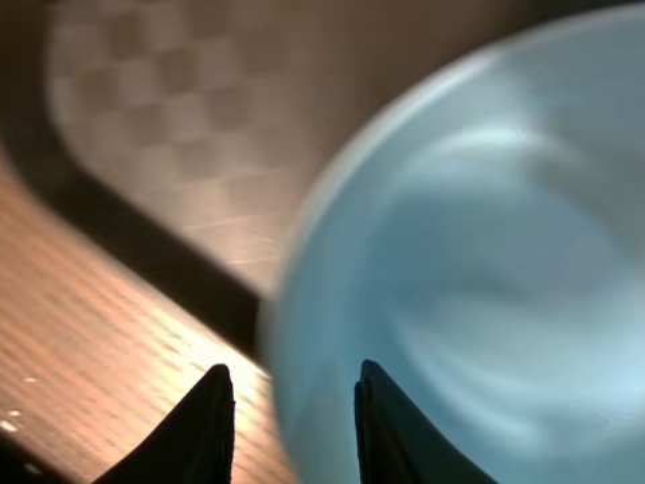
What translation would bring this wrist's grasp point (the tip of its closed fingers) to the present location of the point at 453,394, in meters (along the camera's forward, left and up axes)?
(0.035, -0.046, -0.010)

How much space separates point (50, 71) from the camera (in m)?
0.120

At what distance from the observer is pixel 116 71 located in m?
0.119

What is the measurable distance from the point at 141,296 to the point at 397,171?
0.289 ft

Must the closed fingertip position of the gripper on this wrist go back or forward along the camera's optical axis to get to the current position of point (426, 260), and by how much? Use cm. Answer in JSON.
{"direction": "forward", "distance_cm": 2.7}

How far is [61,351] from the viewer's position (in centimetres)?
14.4

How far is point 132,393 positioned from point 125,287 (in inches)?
1.52

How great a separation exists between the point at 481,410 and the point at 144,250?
0.356 ft

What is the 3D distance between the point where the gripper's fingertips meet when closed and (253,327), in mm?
36

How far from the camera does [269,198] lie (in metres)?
0.123

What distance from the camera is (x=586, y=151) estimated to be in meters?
0.113

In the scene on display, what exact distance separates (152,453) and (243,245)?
74mm

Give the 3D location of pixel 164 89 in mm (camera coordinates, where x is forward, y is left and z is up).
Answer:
(119, 44, 43)

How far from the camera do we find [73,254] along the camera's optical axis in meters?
0.135

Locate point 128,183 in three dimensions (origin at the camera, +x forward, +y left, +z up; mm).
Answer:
(126, 58, 18)

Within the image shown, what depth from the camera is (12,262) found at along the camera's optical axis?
13.8 centimetres

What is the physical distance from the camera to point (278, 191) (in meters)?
0.123

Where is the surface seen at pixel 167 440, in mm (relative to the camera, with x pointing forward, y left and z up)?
(62, 23, -29)

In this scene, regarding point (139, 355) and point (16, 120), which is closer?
point (16, 120)

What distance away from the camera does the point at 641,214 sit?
11.8 cm

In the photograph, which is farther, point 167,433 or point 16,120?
point 16,120

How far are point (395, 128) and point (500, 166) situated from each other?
0.094ft

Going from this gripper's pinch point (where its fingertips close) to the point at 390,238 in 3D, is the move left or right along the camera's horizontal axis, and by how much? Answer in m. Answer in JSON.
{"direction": "right", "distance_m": 0.026}

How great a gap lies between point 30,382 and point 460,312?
0.489ft

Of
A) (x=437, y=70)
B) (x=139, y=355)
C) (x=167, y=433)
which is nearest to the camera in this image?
(x=167, y=433)

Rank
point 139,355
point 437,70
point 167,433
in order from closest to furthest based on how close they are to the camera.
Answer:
point 167,433
point 437,70
point 139,355

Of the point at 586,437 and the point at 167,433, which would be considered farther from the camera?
the point at 586,437
